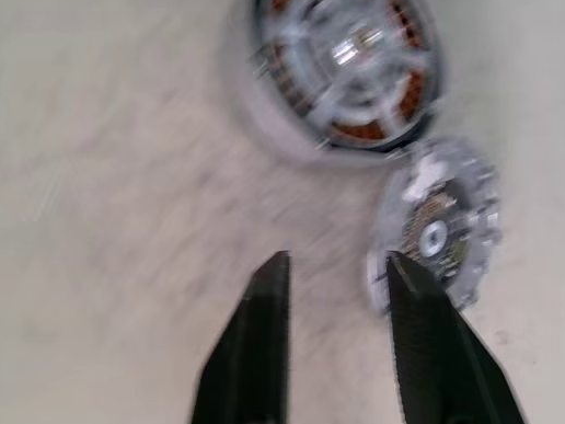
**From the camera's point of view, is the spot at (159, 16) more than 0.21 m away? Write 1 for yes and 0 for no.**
0

